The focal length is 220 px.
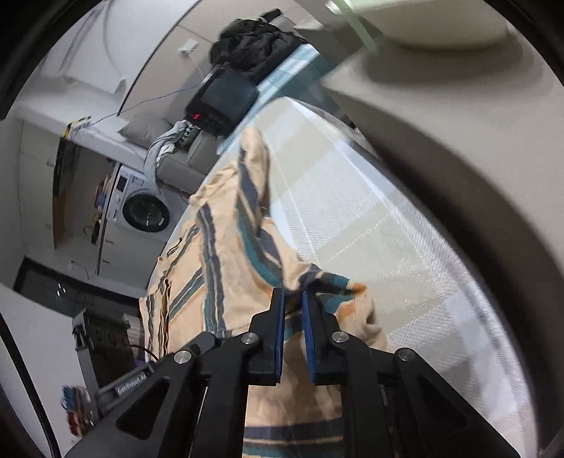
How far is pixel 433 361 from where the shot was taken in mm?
90

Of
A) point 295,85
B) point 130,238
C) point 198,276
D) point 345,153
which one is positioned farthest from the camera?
point 130,238

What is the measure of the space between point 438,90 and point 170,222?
2.178 m

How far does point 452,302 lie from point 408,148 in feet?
0.311

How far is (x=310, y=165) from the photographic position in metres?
0.211

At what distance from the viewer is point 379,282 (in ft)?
0.427

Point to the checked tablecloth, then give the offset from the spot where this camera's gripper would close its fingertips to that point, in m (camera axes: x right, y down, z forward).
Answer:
[370, 229], offset (0.056, -0.046, 0.017)

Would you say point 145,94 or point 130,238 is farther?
point 130,238

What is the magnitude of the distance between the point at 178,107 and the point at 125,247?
164.8 cm

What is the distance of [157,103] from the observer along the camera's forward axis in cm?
147.0

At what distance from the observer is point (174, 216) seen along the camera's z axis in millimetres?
1806

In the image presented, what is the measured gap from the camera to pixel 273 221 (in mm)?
221

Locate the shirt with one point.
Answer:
(229, 254)

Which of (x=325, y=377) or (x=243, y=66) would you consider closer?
(x=325, y=377)

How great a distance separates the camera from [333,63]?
556 mm

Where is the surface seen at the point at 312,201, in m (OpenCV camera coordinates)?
(0.019, -0.037, 0.194)

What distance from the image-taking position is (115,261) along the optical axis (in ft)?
6.801

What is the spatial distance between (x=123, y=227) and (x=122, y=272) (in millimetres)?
886

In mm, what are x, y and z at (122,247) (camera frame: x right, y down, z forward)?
(-1957, 56, 1947)
